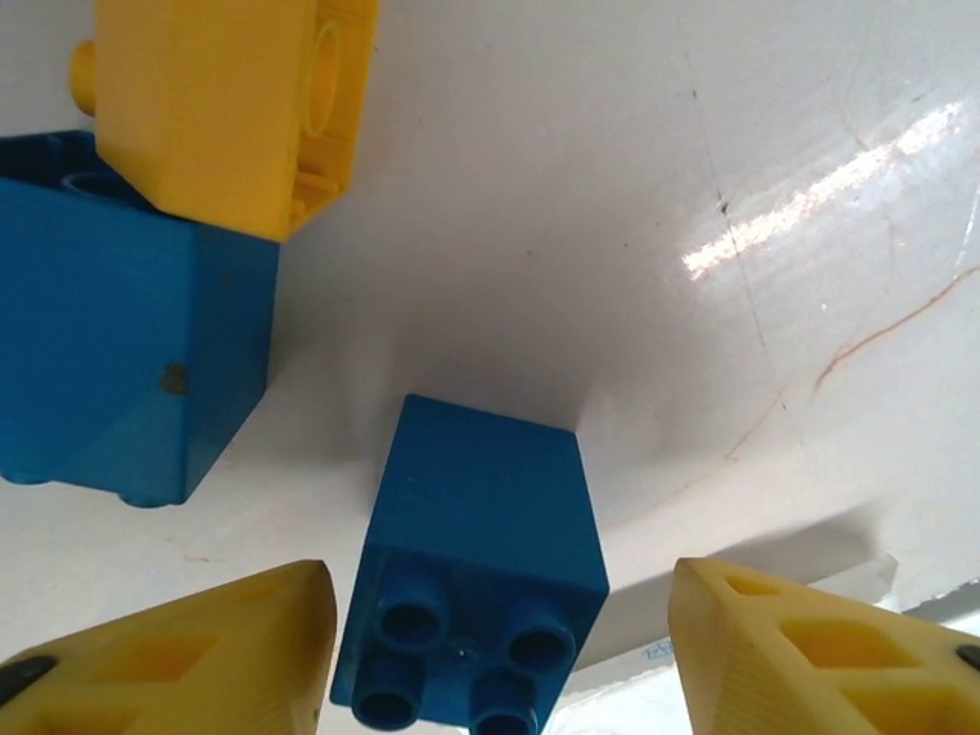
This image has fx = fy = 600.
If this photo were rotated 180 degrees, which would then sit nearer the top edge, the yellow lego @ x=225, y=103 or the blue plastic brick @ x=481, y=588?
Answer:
the blue plastic brick
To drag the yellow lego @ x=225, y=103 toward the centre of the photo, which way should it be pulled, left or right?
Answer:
right
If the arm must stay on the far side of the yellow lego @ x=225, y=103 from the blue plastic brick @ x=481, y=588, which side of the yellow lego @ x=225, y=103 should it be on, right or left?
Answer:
left
